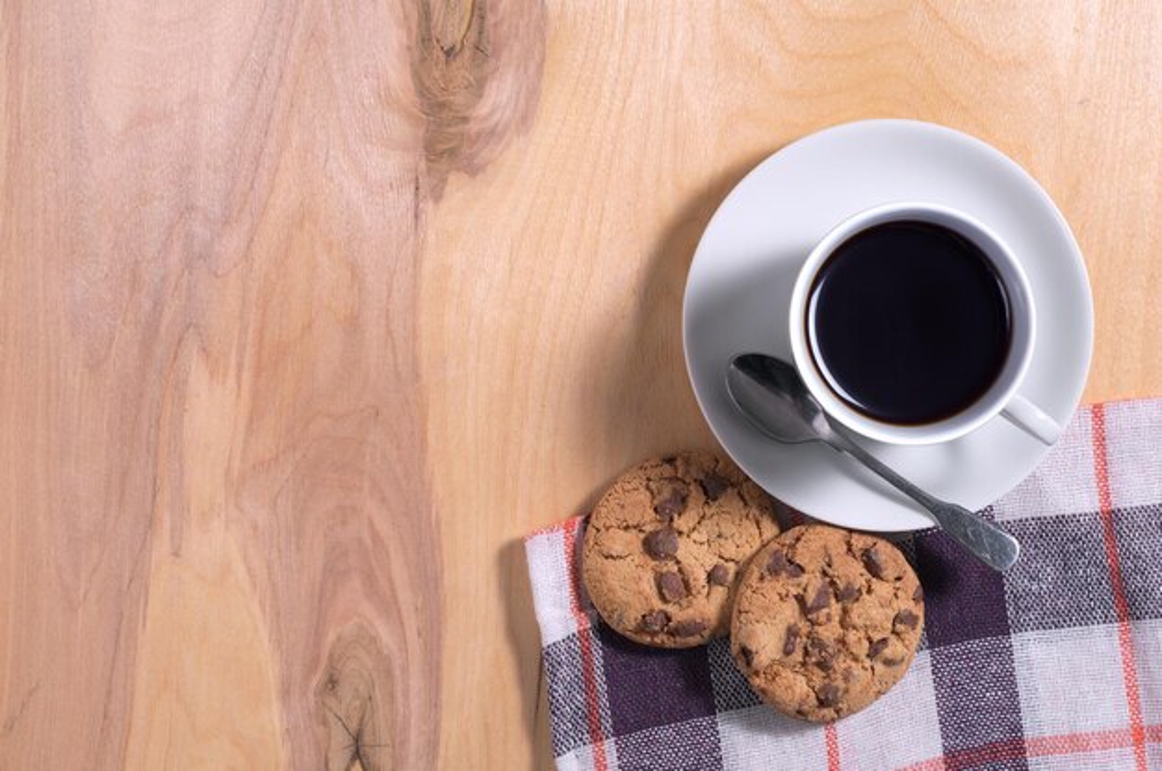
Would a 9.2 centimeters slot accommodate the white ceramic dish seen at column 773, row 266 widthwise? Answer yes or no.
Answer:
no
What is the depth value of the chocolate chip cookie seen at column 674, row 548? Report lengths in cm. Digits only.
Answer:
74.6
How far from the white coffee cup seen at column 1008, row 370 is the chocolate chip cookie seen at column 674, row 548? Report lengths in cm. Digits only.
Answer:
14.0
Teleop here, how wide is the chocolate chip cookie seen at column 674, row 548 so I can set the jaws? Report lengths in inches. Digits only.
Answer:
2.9
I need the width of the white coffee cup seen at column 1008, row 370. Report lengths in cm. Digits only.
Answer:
7.9
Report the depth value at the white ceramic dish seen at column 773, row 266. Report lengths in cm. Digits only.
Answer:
71.6
